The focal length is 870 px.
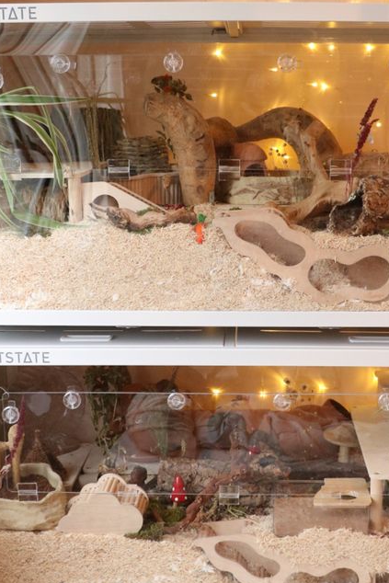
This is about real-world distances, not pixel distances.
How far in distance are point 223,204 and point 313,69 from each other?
11.9 inches

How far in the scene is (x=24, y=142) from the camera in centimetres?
170

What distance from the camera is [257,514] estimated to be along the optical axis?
1818 millimetres

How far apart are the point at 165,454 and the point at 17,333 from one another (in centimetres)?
41

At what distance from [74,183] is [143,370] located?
394 mm

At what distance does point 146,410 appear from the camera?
1.78m

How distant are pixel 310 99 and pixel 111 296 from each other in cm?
54

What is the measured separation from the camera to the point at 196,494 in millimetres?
1828

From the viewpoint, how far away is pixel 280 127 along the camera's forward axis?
1.66m

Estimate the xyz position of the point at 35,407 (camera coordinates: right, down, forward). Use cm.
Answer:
(-33, 24, 181)

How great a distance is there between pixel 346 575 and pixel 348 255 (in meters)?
0.68

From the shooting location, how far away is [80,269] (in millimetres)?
1716

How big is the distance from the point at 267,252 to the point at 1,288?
20.8 inches

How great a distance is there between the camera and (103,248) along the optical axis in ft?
5.58

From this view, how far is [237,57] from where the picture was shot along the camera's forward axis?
166 centimetres

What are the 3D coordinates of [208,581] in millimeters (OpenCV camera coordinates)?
(29, 618, 1820)

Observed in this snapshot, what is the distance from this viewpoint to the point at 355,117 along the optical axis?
1651mm

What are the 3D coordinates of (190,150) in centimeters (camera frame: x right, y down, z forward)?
(-1, -27, 168)
